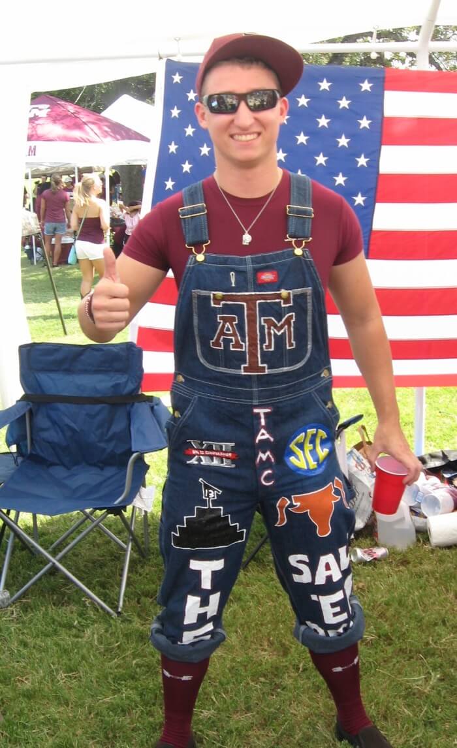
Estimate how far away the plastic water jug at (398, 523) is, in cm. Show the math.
Edge pixels: (402, 500), (402, 550)
Physical span ≈ 26.2 cm
Span in the image = 550 - 500 = 50 px
Focal length ≈ 760 px
Distance = focal length · physical span / span in the image = 760 · 26.2 / 50 = 398.2 cm
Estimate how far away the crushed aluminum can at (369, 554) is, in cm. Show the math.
Edge pixels: (349, 556), (388, 555)
Physical span ≈ 19.3 cm
Span in the image = √((388 - 349)² + (556 - 555)²) = 39 px
Distance = focal length · physical span / span in the image = 760 · 19.3 / 39 = 376.1 cm
